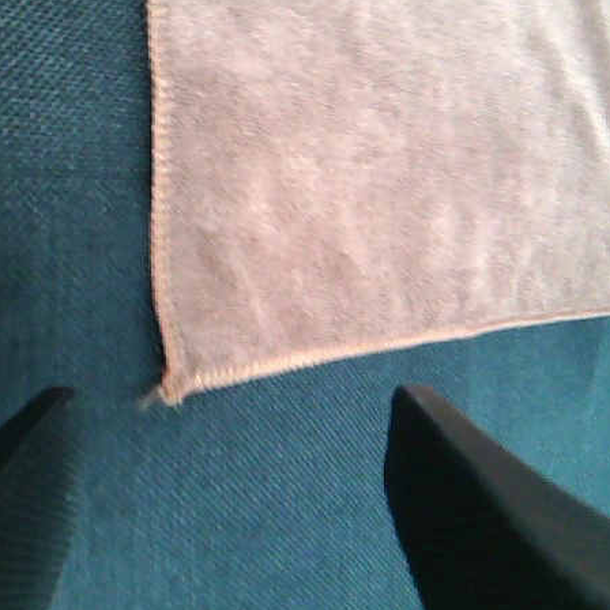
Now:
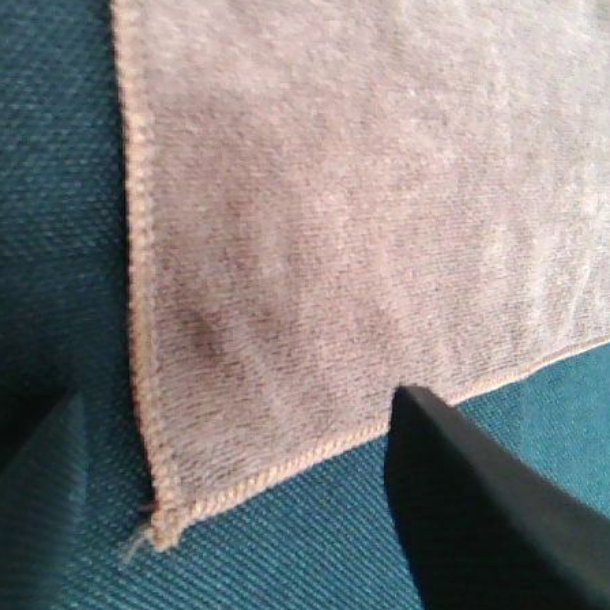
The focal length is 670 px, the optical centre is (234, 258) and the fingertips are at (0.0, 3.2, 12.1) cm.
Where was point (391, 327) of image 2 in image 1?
[353, 270]
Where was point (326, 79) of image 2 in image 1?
[300, 70]
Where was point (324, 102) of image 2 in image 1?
[299, 87]
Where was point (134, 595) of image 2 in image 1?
[148, 444]
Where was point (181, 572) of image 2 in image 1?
[184, 434]
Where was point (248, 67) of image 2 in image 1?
[242, 55]
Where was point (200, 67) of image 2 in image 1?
[207, 52]
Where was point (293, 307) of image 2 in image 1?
[274, 239]
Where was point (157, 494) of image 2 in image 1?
[167, 361]
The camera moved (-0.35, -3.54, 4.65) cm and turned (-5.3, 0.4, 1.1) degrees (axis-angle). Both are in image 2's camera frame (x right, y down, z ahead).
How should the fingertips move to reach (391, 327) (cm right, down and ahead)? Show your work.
In image 1: (353, 270)
Lens distortion: small
Without the rotation = (353, 270) rotated by (5.3, -0.4, -1.1) degrees = (348, 206)
Parallax in y = 206 - 327 = -121 px
Pixels from centre = 206 - 258 = -52 px
Depth = (focal length * move down - pixels from centre * move ahead) / parallax = (670 * (-3.54) - (-52) * 4.65) / (-121) = (-2371.8 - (-241.8)) / (-121) = -2130 / (-121) = 17.6 cm
Right of the camera = (x - centre x) * depth / focal length = (391 - 234) * 17.6 / 670 = 4.1 cm
Down from the camera = (y - centre y) * depth / focal length = (327 - 258) * 17.6 / 670 = 1.8 cm
Offset = (right, down, depth) - fingertips = (4.1, 1.8, 17.6) - (0.0, 3.2, 12.1) = (4.1, -1.4, 5.5) cm
Between the fingers? no
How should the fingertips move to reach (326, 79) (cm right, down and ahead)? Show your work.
In image 1: (300, 70)
Lens distortion: small
Without the rotation = (300, 70) rotated by (5.3, -0.4, -1.1) degrees = (293, 0)
Parallax in y = 0 - 79 = -79 px
Pixels from centre = 0 - 258 = -258 px
Depth = (focal length * move down - pixels from centre * move ahead) / parallax = (670 * (-3.54) - (-258) * 4.65) / (-79) = (-2371.8 - (-1199.7)) / (-79) = -1172.1 / (-79) = 14.8 cm
Right of the camera = (x - centre x) * depth / focal length = (326 - 234) * 14.8 / 670 = 2.0 cm
Down from the camera = (y - centre y) * depth / focal length = (79 - 258) * 14.8 / 670 = -4.0 cm
Offset = (right, down, depth) - fingertips = (2.0, -4.0, 14.8) - (0.0, 3.2, 12.1) = (2.0, -7.2, 2.7) cm
Between the fingers? no
